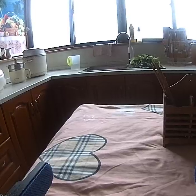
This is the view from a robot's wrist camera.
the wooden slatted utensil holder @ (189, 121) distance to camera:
0.39 m
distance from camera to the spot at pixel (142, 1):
1.93 m
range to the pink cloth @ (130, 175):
0.33 m
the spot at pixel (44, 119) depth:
1.52 m
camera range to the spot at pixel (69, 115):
1.72 m
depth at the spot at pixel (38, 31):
2.34 m
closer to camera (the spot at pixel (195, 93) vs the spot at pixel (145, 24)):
the spot at pixel (195, 93)
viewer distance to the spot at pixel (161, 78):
0.44 m
